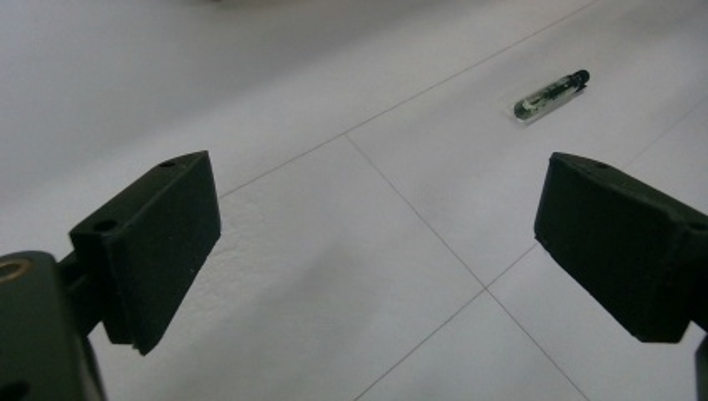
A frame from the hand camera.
distance from camera to point column 226, row 147 (mm)	163
capsule pixel	column 551, row 94
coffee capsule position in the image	Coffee capsule not visible.
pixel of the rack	Not in this picture.
